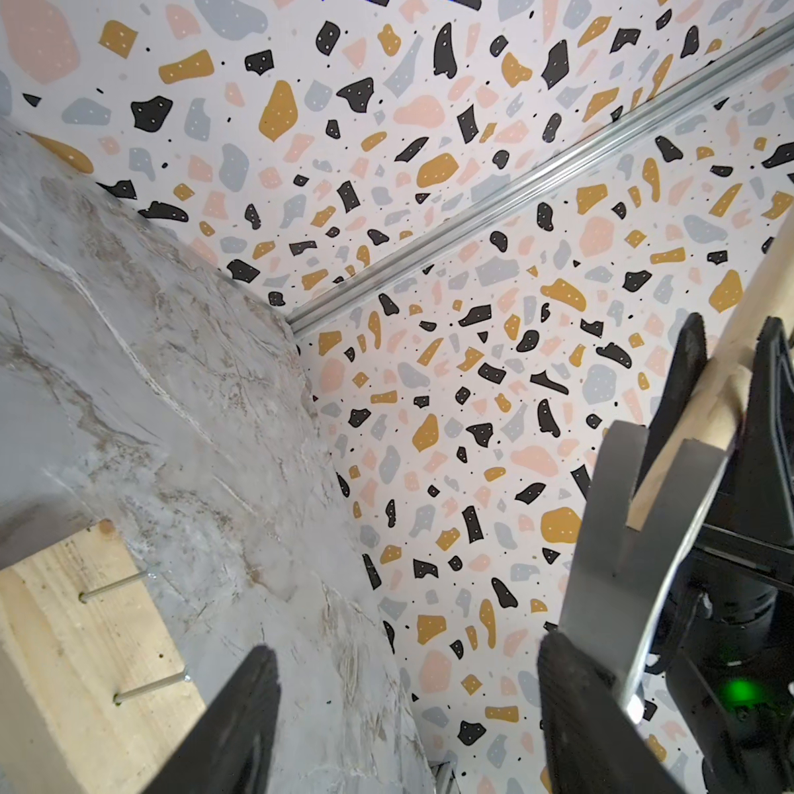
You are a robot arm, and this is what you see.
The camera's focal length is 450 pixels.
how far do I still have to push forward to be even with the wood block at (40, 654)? 74 millimetres from the fingertips.
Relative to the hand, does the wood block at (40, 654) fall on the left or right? Confirmed: left.
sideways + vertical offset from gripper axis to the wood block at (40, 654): Go 162 millimetres to the left and 97 millimetres down.
